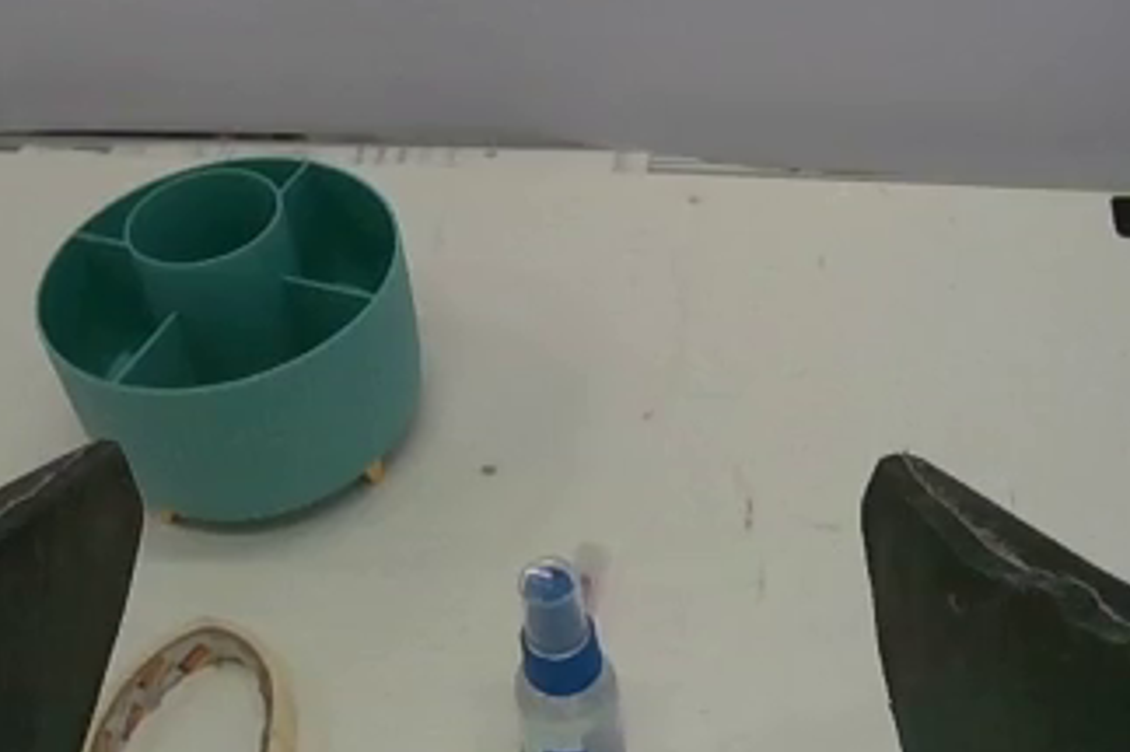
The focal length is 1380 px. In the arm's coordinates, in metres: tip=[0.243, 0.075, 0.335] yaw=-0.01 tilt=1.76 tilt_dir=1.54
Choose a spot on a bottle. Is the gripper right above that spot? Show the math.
Bottle: at (565, 683)
Spot straight below the gripper: below the picture
Error right in the picture ~ -0.015 m
Error up in the picture ~ 0.134 m
Picture right, in the arm's axes = (cos(yaw), sin(yaw)) = (cos(-0.01), sin(-0.01)) = (1.000, -0.010)
Picture up, in the arm's axes = (-sin(yaw), cos(yaw)) = (0.010, 1.000)
Move = error right * picture right + error up * picture up = -0.015 * (1.000, -0.010) + 0.134 * (0.010, 1.000) = (-0.014, 0.134) m
Target = tip + move = (0.243, 0.075) + (-0.014, 0.134) = (0.229, 0.209) m
Distance to move = sqrt((-0.014)**2 + 0.134**2) = 0.135 m
Lined up (within 0.02 m)? 0.135 >= 0.02, so no
